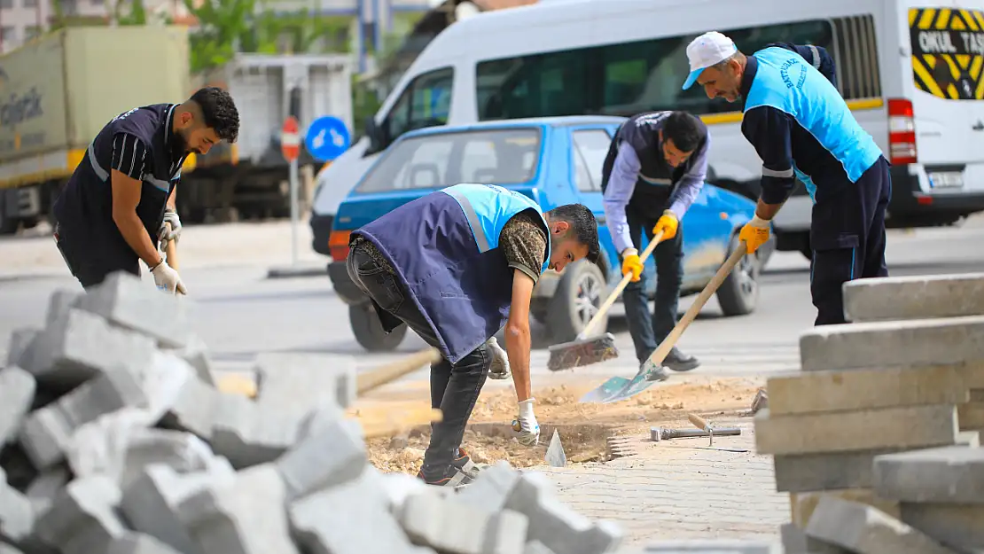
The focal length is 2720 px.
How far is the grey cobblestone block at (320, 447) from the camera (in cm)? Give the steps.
Edges: (276, 464), (362, 434)
Physical size ≈ 22.9 cm
Apparent size = √((362 - 276)² + (464 - 434)²) = 91 px
Distance from the camera = focal length · physical size / apparent size = 2720 · 22.9 / 91 = 684.5 cm
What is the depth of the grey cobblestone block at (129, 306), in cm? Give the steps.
Edges: (86, 291), (188, 339)
Physical size ≈ 30.8 cm
Apparent size = √((188 - 86)² + (339 - 291)²) = 113 px
Distance from the camera = focal length · physical size / apparent size = 2720 · 30.8 / 113 = 741.4 cm
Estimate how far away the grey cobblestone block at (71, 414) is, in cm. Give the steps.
Edges: (25, 452), (135, 379)
Physical size ≈ 34.2 cm
Apparent size = √((135 - 25)² + (452 - 379)²) = 132 px
Distance from the camera = focal length · physical size / apparent size = 2720 · 34.2 / 132 = 704.7 cm
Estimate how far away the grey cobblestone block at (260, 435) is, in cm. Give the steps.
Edges: (211, 428), (298, 428)
Physical size ≈ 23.0 cm
Apparent size = 298 - 211 = 87 px
Distance from the camera = focal length · physical size / apparent size = 2720 · 23.0 / 87 = 719.1 cm
